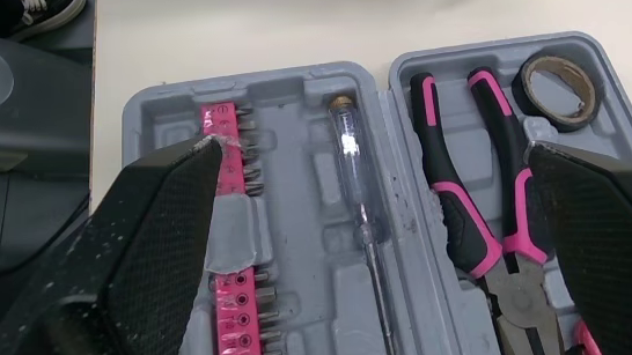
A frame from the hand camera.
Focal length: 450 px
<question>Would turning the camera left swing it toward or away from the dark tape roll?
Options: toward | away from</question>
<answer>away from</answer>
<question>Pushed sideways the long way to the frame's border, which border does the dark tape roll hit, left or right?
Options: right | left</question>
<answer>left</answer>
